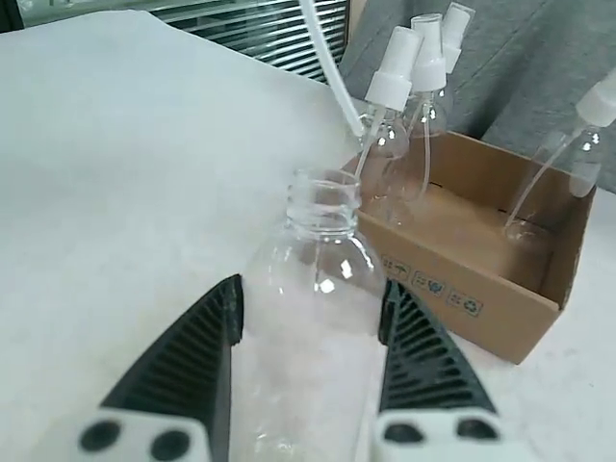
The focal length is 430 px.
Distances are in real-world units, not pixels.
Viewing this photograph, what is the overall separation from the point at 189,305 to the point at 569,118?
14.26 inches

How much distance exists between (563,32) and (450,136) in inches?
5.06

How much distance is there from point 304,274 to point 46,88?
0.466m

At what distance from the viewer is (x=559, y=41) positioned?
1.199ft

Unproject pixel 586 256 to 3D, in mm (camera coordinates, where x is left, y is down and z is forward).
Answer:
(-215, 20, 345)

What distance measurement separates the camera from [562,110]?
39.2 cm

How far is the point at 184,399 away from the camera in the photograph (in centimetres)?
8.4

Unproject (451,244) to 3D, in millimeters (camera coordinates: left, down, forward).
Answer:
(-105, 10, 334)

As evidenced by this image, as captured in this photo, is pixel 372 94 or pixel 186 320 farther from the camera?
pixel 372 94

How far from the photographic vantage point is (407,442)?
7.2 centimetres

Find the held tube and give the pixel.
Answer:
(328, 58)

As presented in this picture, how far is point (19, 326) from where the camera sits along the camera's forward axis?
240mm

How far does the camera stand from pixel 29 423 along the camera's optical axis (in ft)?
0.662

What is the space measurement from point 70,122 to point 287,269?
37.8cm

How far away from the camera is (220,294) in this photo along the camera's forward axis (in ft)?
0.401

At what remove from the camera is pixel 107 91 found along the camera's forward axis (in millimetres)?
471

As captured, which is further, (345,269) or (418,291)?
(418,291)

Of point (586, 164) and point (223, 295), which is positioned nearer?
point (223, 295)
